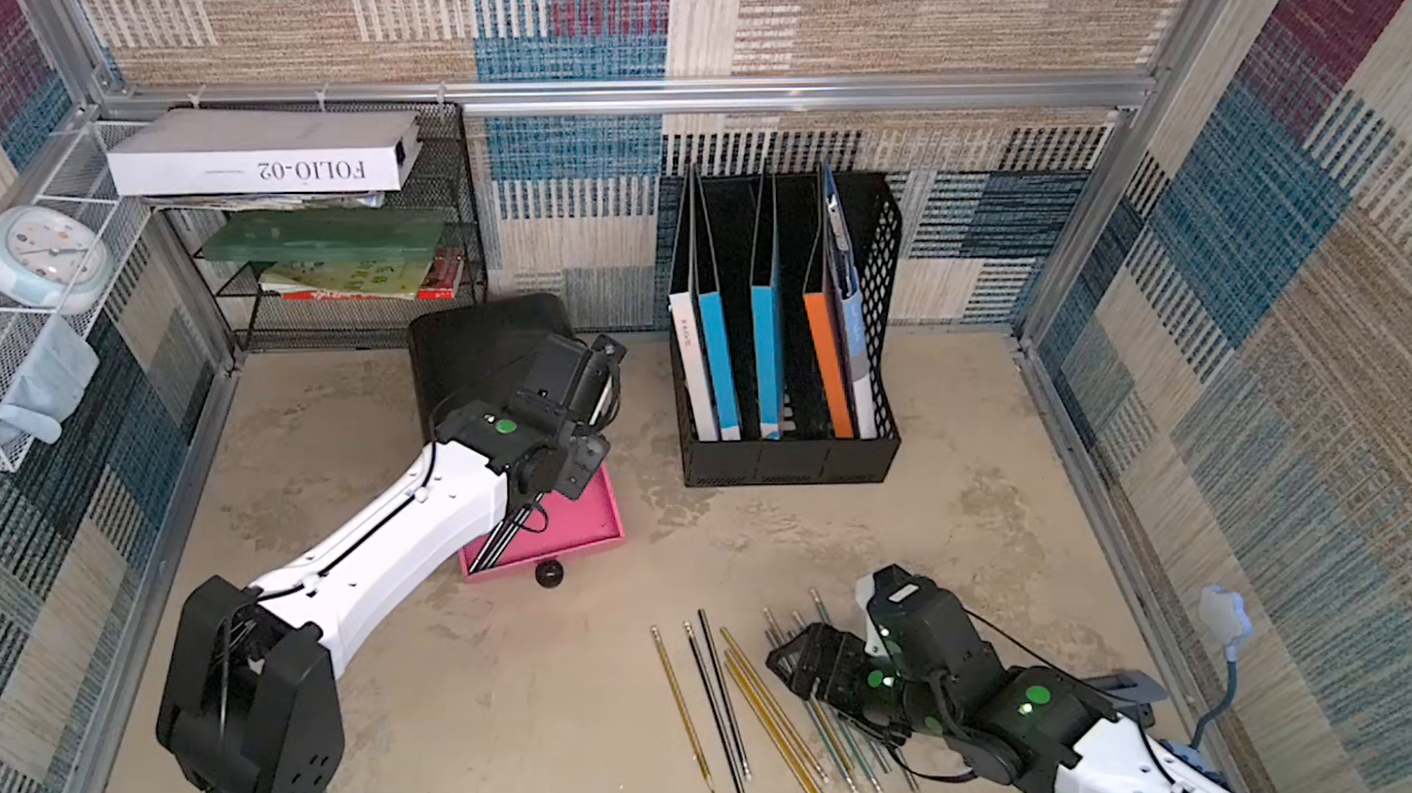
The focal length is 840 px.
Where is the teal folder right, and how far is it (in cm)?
(767, 292), 84.2 cm
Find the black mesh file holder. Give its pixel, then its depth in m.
(870, 200), 1.052 m
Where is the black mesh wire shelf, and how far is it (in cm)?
(276, 271), 101.6 cm
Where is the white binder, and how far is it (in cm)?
(688, 334), 88.2 cm
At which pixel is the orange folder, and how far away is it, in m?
(816, 304), 0.867 m
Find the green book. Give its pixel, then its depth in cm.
(396, 232), 104.5 cm
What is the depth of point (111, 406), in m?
0.991
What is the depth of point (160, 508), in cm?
110.0
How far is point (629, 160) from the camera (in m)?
1.052
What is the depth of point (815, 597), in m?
0.965
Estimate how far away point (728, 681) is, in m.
0.907
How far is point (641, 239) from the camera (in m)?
1.148
